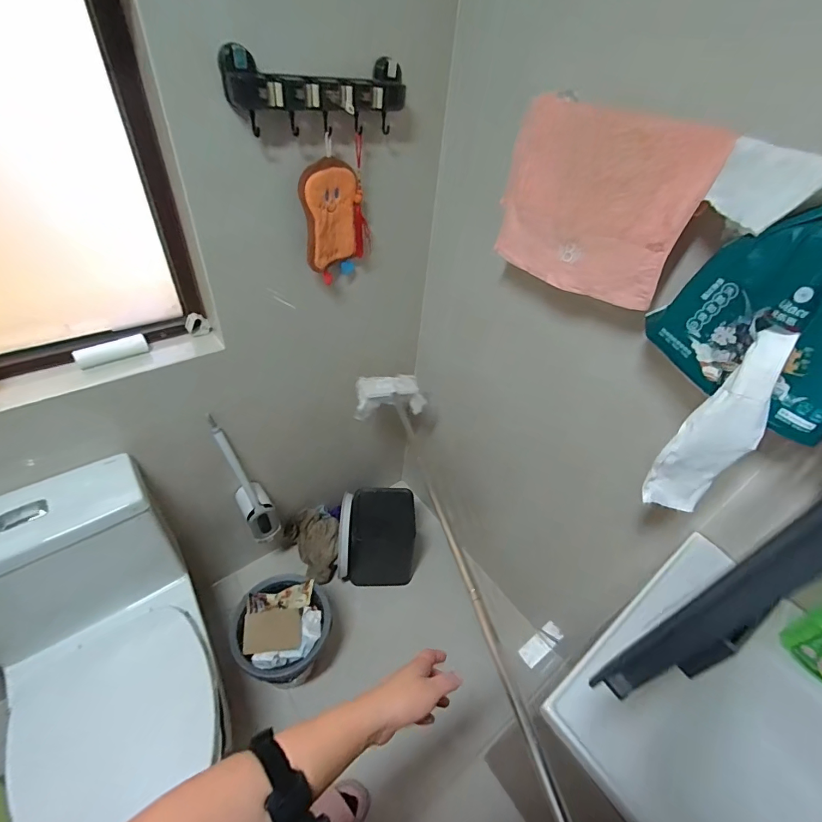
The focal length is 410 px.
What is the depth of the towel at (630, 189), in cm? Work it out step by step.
Edge pixels: (514, 144), (703, 201)
Physical span ≈ 33.9 cm
Span in pixels = √((703 − 514)² + (201 − 144)²) = 197 px
Depth = focal length × physical span ÷ span in pixels = 410 × 33.9 ÷ 197 = 70.6 cm
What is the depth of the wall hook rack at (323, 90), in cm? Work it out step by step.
Edge pixels: (222, 87), (405, 102)
Physical span ≈ 34.4 cm
Span in pixels = √((405 − 222)² + (102 − 87)²) = 184 px
Depth = focal length × physical span ÷ span in pixels = 410 × 34.4 ÷ 184 = 76.7 cm
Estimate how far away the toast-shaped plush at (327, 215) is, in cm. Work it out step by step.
Edge pixels: (322, 157), (322, 274)
Physical span ≈ 26.2 cm
Span in pixels = 274 − 157 = 117 px
Depth = focal length × physical span ÷ span in pixels = 410 × 26.2 ÷ 117 = 91.8 cm
